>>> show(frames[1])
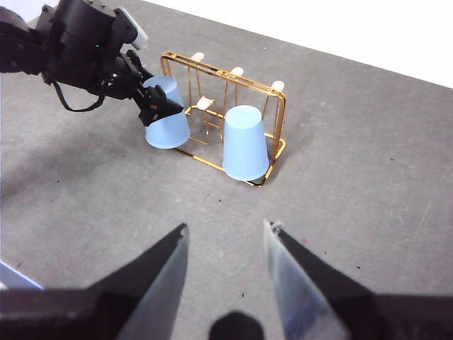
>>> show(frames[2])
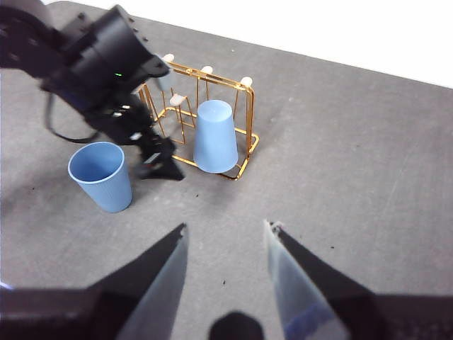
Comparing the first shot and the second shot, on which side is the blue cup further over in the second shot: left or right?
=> left
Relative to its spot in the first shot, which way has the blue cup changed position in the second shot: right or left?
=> left
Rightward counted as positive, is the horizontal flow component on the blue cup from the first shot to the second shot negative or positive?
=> negative
